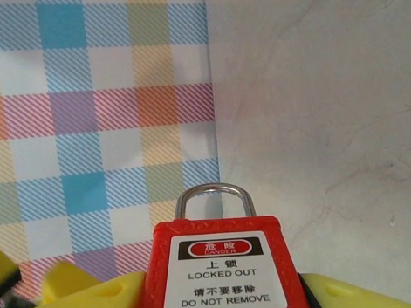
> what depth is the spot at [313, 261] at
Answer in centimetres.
40.4 centimetres.
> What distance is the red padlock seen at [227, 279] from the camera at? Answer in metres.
0.081 metres or so.
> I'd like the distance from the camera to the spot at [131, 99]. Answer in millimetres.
Roughly 756 millimetres from the viewpoint.
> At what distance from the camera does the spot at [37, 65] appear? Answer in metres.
Its depth is about 0.706 metres.
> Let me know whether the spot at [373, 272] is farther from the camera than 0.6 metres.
no
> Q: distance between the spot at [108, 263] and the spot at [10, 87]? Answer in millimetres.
425 millimetres or so.
